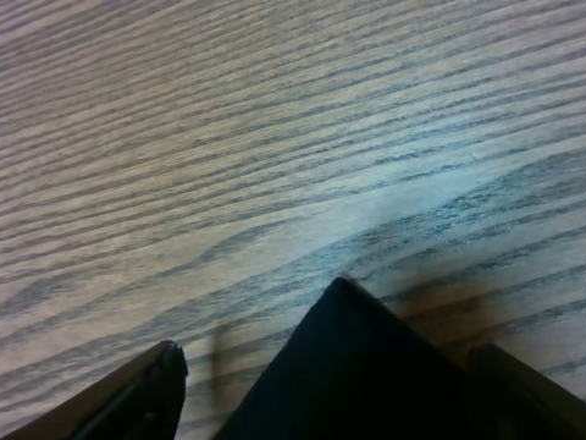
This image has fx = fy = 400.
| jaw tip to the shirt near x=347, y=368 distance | 0.9 centimeters |
